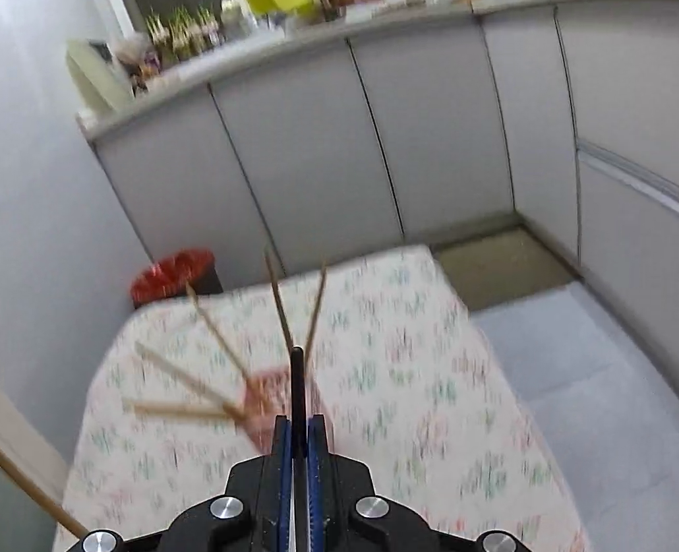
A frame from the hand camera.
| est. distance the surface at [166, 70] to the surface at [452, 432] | 166 cm |
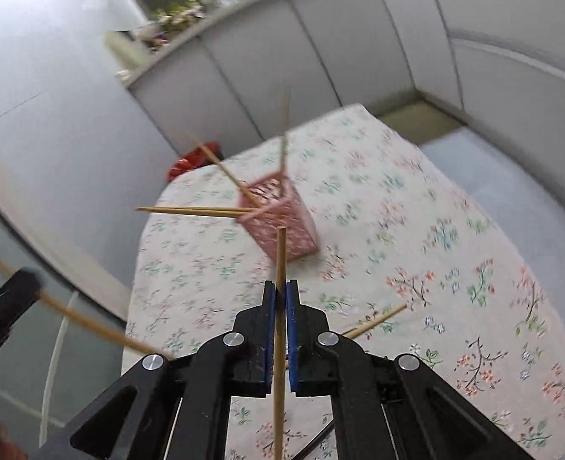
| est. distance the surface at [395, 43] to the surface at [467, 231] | 108 cm |
